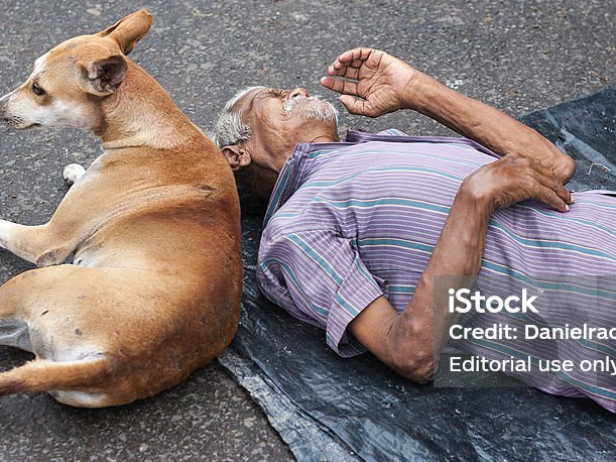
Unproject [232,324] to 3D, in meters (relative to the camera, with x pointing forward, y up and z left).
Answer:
(3.03, -0.30, 0.24)

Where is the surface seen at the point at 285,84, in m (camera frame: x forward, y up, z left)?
(4.62, 0.73, 0.11)

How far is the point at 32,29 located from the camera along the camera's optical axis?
4857mm

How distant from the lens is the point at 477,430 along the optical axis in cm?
285

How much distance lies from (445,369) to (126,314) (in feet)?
3.36

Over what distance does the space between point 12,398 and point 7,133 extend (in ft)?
5.39

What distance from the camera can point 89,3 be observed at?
5.10 m

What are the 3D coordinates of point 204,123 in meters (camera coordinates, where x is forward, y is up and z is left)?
(4.35, 0.50, 0.48)

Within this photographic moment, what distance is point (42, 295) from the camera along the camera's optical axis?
277cm

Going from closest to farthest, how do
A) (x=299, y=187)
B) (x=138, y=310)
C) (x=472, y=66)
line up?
(x=138, y=310), (x=299, y=187), (x=472, y=66)

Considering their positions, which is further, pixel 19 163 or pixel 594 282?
pixel 19 163

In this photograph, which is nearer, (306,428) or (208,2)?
(306,428)

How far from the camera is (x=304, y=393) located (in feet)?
9.73

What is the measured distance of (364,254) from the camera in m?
3.03

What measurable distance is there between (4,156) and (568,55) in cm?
288

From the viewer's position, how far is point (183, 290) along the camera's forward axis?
9.24ft

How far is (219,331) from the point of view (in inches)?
116

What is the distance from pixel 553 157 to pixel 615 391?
3.29 feet

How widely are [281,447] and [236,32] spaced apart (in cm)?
275

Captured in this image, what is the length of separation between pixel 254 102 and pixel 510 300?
49.0 inches

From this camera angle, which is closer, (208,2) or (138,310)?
(138,310)

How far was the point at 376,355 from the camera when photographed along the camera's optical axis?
2.93 m

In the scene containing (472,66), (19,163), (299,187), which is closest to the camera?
(299,187)
